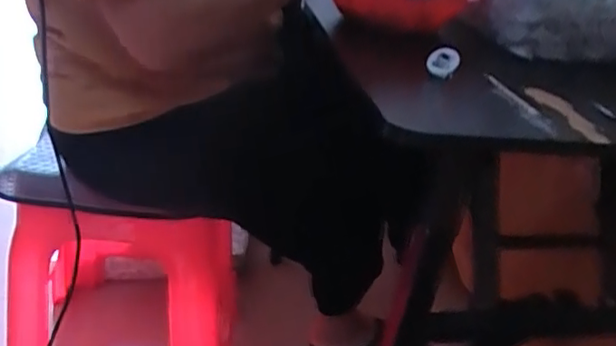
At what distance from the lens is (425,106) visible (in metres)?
0.727

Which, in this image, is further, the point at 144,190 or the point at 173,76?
the point at 144,190

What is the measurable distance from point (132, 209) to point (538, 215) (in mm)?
535

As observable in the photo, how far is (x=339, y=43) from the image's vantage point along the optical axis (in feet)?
2.474

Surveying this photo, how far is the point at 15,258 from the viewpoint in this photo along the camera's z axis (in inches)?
38.13

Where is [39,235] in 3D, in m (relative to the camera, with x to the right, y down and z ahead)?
(-0.425, 0.100, 0.913)

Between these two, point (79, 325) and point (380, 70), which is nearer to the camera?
point (380, 70)

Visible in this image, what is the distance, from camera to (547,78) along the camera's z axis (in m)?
0.747

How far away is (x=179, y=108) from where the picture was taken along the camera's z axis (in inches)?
29.70

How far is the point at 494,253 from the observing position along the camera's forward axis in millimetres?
642

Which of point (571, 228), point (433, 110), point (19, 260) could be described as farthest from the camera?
point (19, 260)

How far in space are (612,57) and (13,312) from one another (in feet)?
3.492

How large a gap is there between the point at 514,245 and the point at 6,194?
68.7cm

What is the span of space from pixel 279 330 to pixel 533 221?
0.813 m

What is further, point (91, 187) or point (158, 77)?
point (91, 187)

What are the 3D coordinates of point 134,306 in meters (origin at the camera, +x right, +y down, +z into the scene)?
(-0.453, 0.349, 1.507)

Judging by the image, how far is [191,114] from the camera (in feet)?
2.448

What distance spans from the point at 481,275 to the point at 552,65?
29.8cm

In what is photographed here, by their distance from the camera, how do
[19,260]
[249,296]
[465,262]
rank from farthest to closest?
[249,296]
[19,260]
[465,262]

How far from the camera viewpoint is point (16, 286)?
1.014 metres

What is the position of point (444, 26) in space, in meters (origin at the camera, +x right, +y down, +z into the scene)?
(0.185, -0.199, 0.782)

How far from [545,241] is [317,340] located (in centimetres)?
69.6

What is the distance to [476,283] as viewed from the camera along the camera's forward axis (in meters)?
0.645
